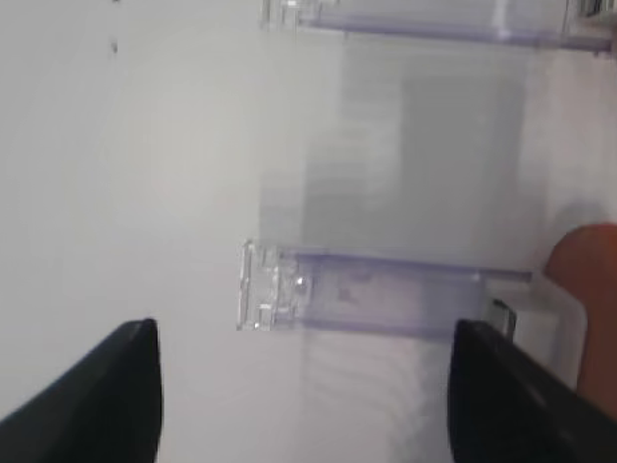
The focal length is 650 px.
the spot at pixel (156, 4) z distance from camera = 11 in.
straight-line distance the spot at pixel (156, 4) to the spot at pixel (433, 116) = 5 in.
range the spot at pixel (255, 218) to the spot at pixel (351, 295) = 2 in.
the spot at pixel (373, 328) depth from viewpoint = 12 in.
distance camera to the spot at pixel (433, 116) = 11 in.
